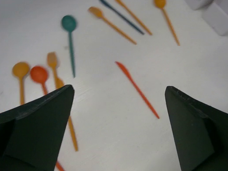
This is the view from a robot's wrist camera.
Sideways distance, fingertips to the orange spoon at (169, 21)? right by 13.7 centimeters
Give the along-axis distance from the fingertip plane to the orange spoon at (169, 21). 36.4 centimeters
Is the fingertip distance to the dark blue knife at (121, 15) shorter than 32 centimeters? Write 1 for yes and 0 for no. 0
